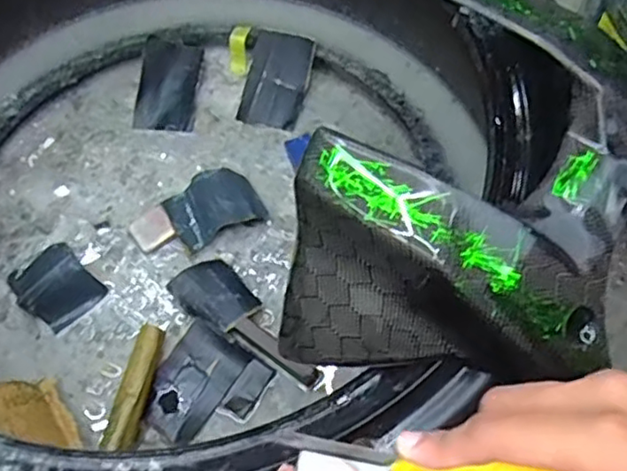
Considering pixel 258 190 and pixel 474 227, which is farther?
pixel 258 190

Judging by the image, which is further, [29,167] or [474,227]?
[29,167]

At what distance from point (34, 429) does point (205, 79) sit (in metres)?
0.449

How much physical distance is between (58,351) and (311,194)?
1.312ft

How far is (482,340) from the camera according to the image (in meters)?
0.367

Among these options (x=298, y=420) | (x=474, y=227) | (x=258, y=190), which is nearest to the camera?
(x=474, y=227)

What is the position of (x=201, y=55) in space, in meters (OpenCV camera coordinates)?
(-0.137, -0.221, 0.792)

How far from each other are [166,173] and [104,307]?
0.557ft

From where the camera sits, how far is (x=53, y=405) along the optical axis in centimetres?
59.0

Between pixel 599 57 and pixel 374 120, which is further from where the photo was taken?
pixel 374 120

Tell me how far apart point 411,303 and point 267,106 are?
0.454 metres

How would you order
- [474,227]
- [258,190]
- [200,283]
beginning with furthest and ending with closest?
[258,190] > [200,283] > [474,227]

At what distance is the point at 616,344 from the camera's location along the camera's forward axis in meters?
0.654

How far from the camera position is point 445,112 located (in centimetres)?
75.6

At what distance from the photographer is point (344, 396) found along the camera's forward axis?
0.389 m

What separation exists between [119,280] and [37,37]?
0.326m

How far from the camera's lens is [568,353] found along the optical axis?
14.07 inches

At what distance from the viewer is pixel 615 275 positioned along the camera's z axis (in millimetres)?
688

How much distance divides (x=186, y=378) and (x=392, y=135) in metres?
0.362

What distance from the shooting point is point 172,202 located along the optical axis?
69.7 cm

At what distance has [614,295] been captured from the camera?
2.225ft

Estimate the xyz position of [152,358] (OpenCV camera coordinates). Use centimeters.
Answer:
(-15.5, 11.9, 62.5)

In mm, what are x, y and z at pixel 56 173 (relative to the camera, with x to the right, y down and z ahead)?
(-293, -70, 735)
